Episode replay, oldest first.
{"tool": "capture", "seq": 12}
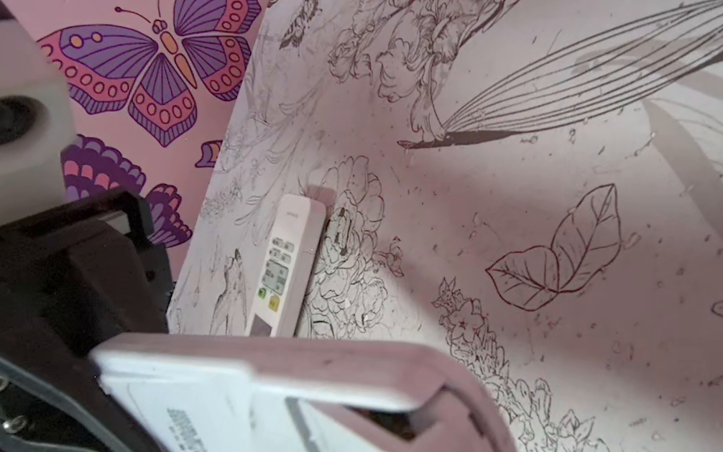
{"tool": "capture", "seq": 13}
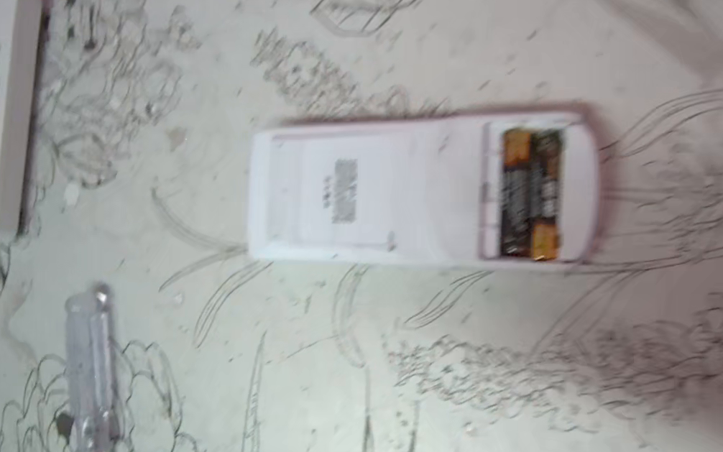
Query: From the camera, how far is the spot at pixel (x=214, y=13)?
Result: 26.4 centimeters
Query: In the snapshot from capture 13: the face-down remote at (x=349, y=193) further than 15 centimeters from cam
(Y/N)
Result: Y
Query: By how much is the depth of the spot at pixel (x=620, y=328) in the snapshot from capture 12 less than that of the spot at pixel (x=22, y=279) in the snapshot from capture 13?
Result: 14.7 centimeters
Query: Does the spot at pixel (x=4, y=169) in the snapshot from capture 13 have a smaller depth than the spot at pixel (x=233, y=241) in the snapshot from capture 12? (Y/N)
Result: Y
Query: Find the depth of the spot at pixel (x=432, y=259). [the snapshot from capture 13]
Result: 18.6 centimeters
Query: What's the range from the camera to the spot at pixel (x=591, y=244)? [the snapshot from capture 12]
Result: 17.2 centimeters
